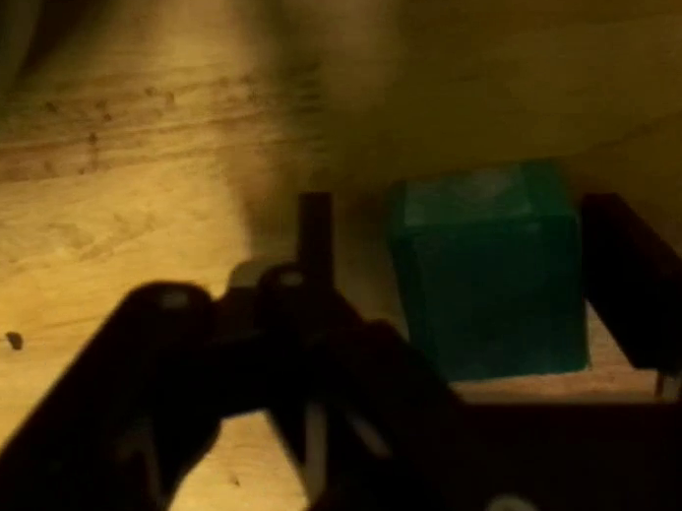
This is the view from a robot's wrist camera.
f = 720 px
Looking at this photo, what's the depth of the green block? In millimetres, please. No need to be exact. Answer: Close to 146 mm.
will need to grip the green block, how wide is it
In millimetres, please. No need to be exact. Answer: Best guess: 37 mm.
